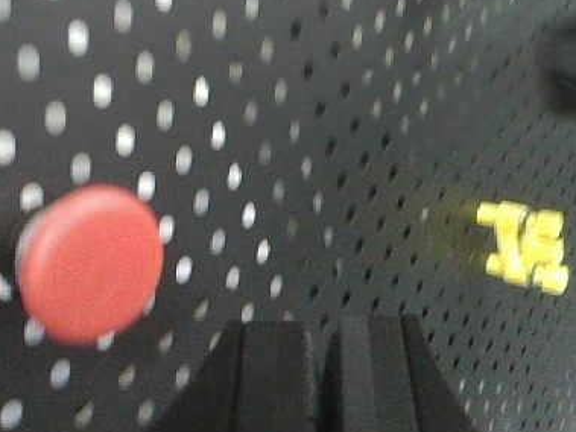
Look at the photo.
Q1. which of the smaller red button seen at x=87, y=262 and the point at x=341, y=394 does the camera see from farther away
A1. smaller red button seen at x=87, y=262

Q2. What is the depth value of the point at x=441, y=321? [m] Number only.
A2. 0.376

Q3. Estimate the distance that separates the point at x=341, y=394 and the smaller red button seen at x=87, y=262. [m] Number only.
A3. 0.125

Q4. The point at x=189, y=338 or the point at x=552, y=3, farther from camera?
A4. point at x=552, y=3

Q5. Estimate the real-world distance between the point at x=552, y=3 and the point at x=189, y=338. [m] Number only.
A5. 0.298

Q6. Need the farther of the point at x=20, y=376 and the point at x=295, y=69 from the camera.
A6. point at x=295, y=69

